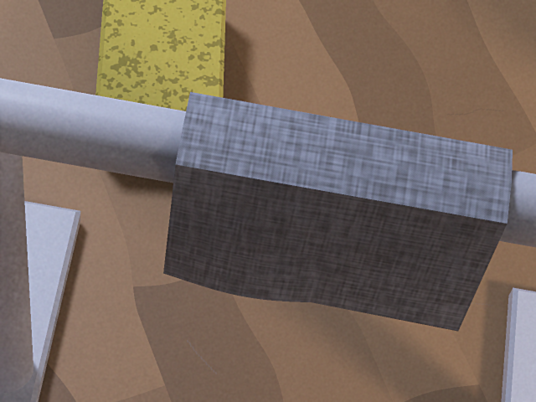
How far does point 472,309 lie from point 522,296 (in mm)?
23

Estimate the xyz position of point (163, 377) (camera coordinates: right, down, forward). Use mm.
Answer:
(-44, 75, 665)

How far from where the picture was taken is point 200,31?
27.97 inches

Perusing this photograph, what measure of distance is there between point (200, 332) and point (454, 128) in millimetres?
164

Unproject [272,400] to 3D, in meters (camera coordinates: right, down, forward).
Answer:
(0.002, 0.085, 0.665)

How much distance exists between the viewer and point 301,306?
0.689 metres

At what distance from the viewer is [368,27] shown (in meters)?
0.770

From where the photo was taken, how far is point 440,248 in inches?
19.06

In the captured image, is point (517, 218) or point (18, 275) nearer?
point (517, 218)

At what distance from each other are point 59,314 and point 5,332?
82mm

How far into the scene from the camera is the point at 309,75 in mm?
751

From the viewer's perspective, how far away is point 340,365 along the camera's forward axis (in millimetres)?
677

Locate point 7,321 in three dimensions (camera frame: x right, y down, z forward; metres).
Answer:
(-0.097, 0.045, 0.585)

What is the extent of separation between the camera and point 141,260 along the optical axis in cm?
69.2

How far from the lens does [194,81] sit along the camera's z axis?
2.285ft

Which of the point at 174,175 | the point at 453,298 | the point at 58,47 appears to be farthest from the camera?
the point at 58,47

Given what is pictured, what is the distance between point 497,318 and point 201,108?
0.265m

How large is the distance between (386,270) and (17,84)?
13.0cm

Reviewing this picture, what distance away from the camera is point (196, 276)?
1.702ft

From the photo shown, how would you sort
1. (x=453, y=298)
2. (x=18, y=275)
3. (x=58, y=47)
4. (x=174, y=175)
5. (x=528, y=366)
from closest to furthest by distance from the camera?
1. (x=174, y=175)
2. (x=453, y=298)
3. (x=18, y=275)
4. (x=528, y=366)
5. (x=58, y=47)

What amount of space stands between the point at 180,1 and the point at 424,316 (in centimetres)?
25.4

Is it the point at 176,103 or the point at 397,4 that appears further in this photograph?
the point at 397,4
